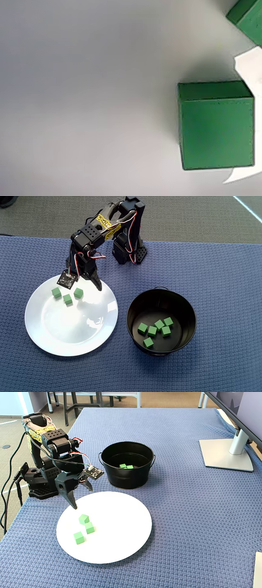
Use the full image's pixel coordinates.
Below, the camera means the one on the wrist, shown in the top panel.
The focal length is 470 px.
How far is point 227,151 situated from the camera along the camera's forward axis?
131 millimetres

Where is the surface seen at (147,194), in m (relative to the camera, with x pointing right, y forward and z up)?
(0.005, 0.156, -0.033)

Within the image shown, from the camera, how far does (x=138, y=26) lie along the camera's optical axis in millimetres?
144

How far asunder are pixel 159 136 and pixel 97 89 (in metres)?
0.026

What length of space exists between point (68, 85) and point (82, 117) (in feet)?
0.037

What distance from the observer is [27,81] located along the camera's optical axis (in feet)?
0.482

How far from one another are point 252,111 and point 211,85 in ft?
0.062

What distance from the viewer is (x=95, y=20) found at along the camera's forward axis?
0.144 m

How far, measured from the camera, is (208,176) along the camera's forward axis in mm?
155

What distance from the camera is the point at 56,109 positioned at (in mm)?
149

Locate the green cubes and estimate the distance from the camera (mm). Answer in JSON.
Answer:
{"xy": [217, 124], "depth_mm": 130}

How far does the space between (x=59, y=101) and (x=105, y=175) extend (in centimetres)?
2.9

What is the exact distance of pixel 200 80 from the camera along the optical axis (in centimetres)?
14.8

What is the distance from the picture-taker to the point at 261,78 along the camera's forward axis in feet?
0.485

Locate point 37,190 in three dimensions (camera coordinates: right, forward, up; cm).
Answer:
(-3.3, 15.5, -3.2)
